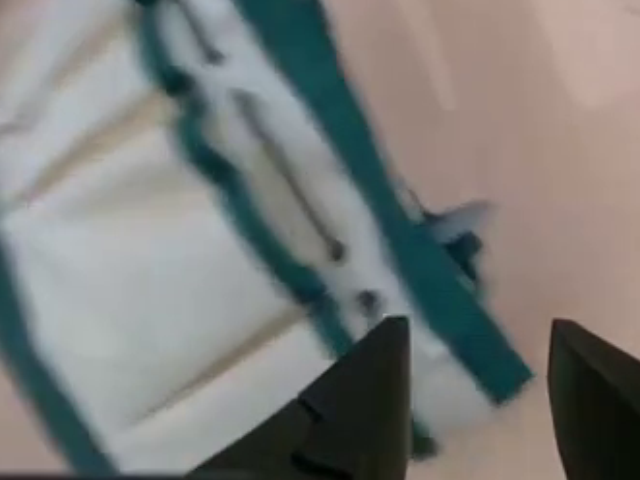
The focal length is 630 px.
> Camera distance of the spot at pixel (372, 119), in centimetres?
Approximately 29.4 centimetres.
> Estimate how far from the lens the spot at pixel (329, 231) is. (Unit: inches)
Approximately 8.2 inches.
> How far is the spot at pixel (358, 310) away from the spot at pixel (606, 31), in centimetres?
Approximately 18.2 centimetres.
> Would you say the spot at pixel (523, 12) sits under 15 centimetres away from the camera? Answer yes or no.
No.
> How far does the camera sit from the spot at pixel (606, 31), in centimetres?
Approximately 27.2 centimetres.
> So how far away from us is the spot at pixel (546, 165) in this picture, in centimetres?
Approximately 27.2 centimetres.
